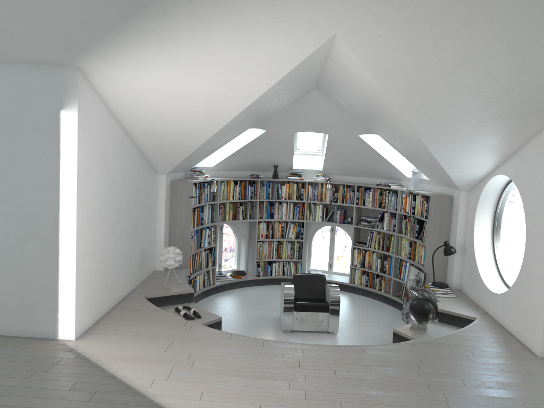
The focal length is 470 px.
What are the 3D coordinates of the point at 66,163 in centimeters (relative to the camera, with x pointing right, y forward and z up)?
(-193, 442, 24)

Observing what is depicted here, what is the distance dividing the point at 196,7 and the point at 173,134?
7.77 ft

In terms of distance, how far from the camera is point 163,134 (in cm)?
566

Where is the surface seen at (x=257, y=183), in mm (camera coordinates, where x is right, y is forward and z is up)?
(-263, 8800, 128)

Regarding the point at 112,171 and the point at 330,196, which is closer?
the point at 112,171

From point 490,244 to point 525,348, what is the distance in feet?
6.21

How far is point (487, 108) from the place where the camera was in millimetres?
4571

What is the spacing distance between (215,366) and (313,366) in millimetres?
879

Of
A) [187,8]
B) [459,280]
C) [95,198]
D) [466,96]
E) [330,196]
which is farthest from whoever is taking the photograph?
[330,196]

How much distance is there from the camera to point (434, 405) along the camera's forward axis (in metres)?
3.72

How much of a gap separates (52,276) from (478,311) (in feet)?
16.6

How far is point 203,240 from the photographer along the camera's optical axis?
26.1 ft

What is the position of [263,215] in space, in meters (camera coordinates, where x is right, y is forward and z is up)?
(-0.16, 8.97, -0.50)

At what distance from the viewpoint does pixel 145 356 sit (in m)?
4.30

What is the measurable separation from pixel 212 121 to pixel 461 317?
3902mm

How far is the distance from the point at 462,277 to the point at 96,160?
5294 millimetres

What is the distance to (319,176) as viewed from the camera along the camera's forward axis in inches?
354

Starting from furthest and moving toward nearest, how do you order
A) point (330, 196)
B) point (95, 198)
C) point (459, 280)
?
point (330, 196) > point (459, 280) > point (95, 198)

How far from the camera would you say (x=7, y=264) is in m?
4.54

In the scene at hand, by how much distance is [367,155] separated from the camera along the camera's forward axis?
8170mm

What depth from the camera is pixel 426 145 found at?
547cm

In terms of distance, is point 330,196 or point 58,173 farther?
point 330,196

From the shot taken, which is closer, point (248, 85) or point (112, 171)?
point (248, 85)
